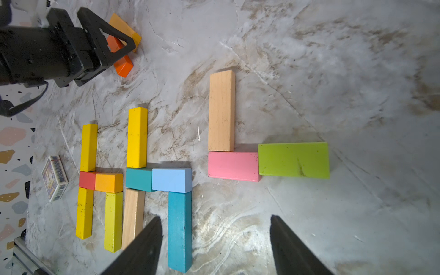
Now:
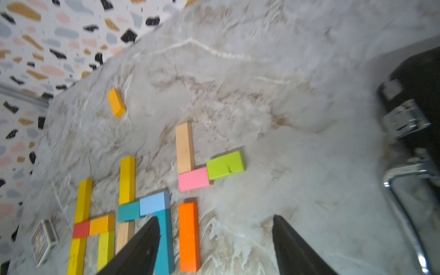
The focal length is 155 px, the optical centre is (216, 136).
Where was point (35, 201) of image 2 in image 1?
[44, 132]
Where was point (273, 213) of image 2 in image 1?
[367, 259]
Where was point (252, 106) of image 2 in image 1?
[370, 59]
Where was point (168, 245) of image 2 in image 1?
[186, 236]
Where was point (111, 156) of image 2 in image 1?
[117, 100]
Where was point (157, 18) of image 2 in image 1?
out of view
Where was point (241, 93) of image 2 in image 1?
[350, 27]
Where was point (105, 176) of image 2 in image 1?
[111, 124]
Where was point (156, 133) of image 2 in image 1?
[178, 79]
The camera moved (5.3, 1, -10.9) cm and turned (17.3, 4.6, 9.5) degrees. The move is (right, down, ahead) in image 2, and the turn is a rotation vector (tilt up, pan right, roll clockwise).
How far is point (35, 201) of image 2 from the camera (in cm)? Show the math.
Same point in image 1: (44, 132)
Lens distortion: small
Corrected for the turn = (44, 132) rotated by (-17.3, -4.6, -9.5) degrees = (5, 218)
Shift in x = 5 − 35 = -30 px
Pixels from centre = 5 − 216 = -211 px
Depth = (focal length × move right − pixels from centre × move ahead) ÷ shift = (155 × 5.3 − (-211) × (-10.9)) ÷ (-30) = (821.5 − 2299.9) ÷ (-30) = -1478.4 ÷ (-30) = 49.3 cm
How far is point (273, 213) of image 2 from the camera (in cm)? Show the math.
Same point in image 1: (367, 259)
Lens distortion: small, but non-square pixels can throw off triangulation
Depth by eye ≈ 21.7 cm
